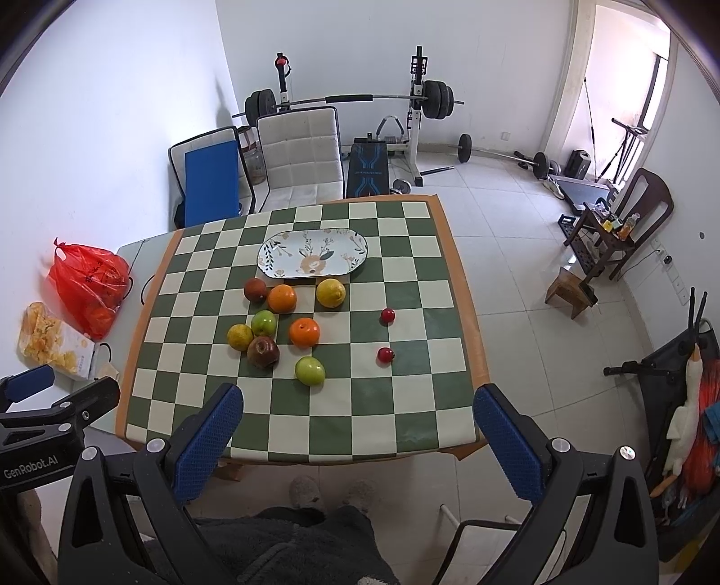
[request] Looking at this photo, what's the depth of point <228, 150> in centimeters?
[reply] 107.9
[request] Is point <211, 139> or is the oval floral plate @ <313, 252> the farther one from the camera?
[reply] point <211, 139>
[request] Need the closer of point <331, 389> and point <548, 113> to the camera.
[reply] point <331, 389>
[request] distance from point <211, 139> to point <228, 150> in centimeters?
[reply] 13.6
